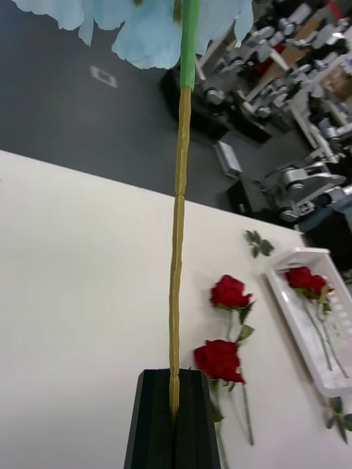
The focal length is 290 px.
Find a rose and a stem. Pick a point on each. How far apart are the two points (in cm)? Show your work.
Rose: pixel (213, 359), depth ≈ 49.5 cm
Stem: pixel (303, 300), depth ≈ 89.7 cm
Offset in the image plane ≈ 33.9 cm
Depth offset = 89.7 - 49.5 = 40.2 cm
Straight-line distance = √(offset in the image plane² + depth offset²) = √(33.9² + 40.2²) = 52.6 cm
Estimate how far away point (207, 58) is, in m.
3.951
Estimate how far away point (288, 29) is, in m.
2.295
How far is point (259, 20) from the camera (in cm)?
241.1
